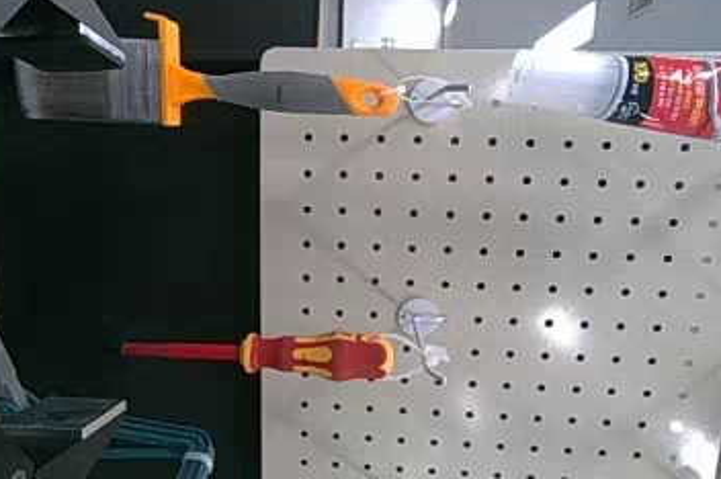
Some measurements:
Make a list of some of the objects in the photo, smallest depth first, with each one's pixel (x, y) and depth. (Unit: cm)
- red yellow screwdriver: [332, 355]; 28.2 cm
- white pegboard hook: [418, 318]; 36.7 cm

